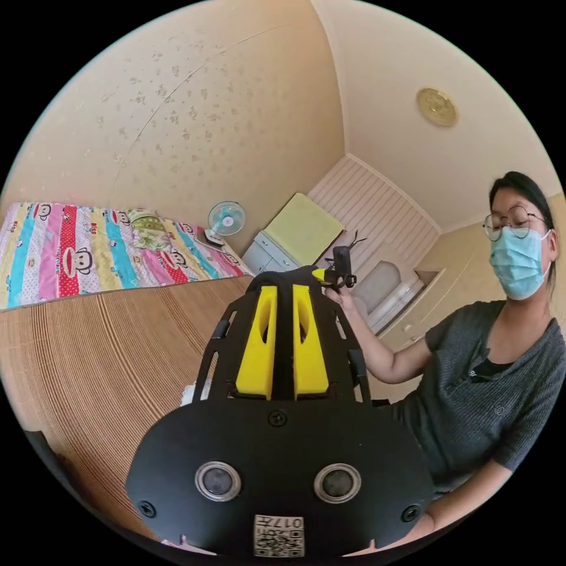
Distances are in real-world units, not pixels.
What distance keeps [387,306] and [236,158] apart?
2985 millimetres

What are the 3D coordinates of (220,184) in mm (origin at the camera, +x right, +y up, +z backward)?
(-637, 1017, -1377)

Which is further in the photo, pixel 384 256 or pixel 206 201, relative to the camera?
pixel 384 256

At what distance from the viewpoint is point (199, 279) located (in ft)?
3.337

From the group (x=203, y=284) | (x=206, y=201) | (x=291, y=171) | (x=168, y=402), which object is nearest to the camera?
(x=168, y=402)

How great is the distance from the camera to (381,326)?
257.3cm

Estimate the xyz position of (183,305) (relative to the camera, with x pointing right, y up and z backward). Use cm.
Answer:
(-52.9, -9.0, -77.2)

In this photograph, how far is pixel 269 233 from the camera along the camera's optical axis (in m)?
2.614

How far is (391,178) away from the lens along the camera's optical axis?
85.32 inches

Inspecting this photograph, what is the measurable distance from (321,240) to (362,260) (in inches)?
31.22

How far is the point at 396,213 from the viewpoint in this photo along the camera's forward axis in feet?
7.577

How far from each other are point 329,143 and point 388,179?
1.229 m

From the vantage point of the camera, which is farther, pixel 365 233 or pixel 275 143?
pixel 365 233

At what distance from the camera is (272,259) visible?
2.521 meters

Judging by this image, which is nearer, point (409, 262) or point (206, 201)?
point (206, 201)

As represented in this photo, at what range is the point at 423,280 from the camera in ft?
7.138

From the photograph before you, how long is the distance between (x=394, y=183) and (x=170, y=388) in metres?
3.626

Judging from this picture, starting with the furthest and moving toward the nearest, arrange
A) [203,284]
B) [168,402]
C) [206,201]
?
[206,201] > [203,284] > [168,402]

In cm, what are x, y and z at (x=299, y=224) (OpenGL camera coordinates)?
(22.2, 99.4, -249.1)

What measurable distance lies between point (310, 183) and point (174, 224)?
7.325ft

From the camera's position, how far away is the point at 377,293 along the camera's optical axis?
255.6cm

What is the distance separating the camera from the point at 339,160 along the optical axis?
248.2 centimetres

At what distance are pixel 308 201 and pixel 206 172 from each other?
66.82 inches
